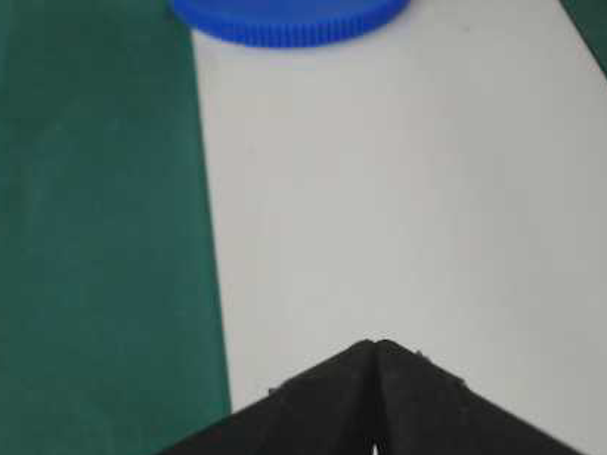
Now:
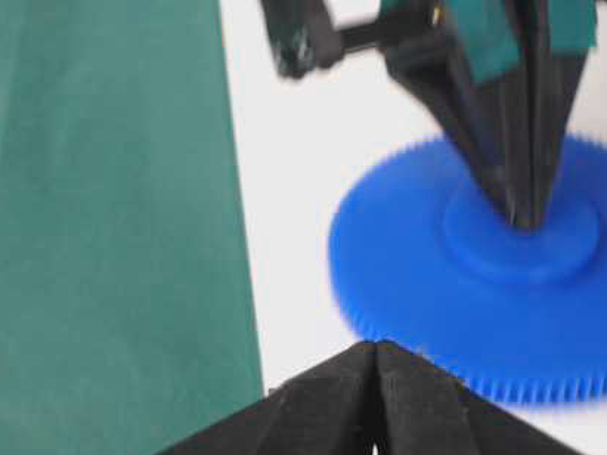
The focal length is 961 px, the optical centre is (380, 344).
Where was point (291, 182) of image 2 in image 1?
[264, 244]
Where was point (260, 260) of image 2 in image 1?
[234, 324]
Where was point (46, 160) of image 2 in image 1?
[21, 220]
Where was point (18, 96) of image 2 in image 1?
out of view
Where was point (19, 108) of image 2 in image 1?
out of view
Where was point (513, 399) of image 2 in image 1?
out of view
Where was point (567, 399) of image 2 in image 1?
out of view
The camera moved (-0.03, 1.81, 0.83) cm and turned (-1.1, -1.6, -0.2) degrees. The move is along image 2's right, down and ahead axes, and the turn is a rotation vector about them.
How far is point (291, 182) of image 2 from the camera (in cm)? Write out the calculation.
Match in image 1: (264, 244)
Lens distortion: small
Corrected for the turn = (264, 244) rotated by (1.1, 1.6, 0.2) degrees = (291, 225)
Parallax in y = 225 - 182 = 43 px
Pixels from centre = 225 - 344 = -119 px
Depth = (focal length * move down - pixels from centre * move ahead) / parallax = (961 * 1.81 - (-119) * 0.83) / 43 = (1739.41 - (-98.77)) / 43 = 1838.18 / 43 = 42.7 cm
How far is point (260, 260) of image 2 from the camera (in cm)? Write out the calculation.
Match in image 1: (234, 324)
Lens distortion: small
Corrected for the turn = (234, 324) rotated by (1.1, 1.6, 0.2) degrees = (261, 305)
Parallax in y = 305 - 260 = 45 px
Pixels from centre = 305 - 344 = -39 px
Depth = (focal length * move down - pixels from centre * move ahead) / parallax = (961 * 1.81 - (-39) * 0.83) / 45 = (1739.41 - (-32.37)) / 45 = 1771.78 / 45 = 39.4 cm
